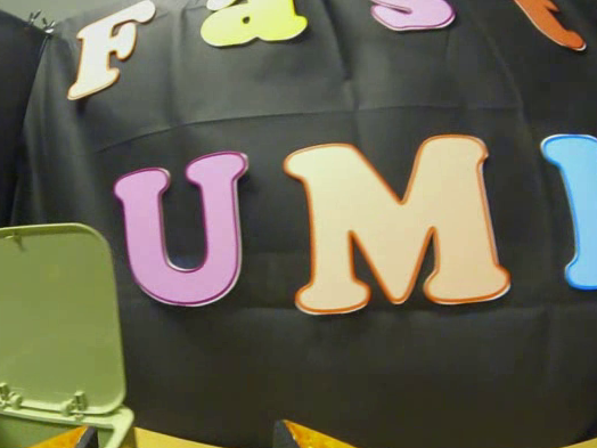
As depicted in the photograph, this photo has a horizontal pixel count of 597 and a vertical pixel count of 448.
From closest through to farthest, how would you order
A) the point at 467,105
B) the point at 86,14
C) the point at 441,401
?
the point at 441,401 < the point at 467,105 < the point at 86,14

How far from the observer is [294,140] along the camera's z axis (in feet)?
2.173

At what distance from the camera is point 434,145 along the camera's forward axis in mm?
617

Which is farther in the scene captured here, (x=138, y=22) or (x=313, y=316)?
(x=138, y=22)

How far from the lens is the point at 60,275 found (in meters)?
0.249

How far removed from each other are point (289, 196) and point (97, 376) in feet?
1.539

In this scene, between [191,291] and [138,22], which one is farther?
[138,22]

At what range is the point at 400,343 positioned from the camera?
56.8 cm

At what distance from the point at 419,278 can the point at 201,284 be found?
0.394 metres

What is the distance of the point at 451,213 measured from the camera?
0.590 meters

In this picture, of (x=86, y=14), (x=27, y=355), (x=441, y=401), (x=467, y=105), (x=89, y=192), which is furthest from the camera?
(x=86, y=14)

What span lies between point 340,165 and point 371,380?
1.362 feet

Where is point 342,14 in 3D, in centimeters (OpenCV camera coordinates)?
(14.4, -53.7, 70.3)

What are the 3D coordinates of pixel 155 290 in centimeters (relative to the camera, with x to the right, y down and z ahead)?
(-27.9, 14.7, 66.4)

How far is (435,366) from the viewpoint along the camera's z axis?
54.7cm

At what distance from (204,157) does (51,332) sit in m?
0.513

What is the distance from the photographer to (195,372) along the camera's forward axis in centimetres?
62.0

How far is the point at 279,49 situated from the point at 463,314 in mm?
671

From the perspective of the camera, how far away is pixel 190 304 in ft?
2.116

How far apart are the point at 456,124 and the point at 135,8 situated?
919 mm

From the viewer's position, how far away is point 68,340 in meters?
0.247

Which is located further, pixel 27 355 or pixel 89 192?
pixel 89 192

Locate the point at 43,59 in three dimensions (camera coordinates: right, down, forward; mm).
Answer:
(-744, -644, 847)
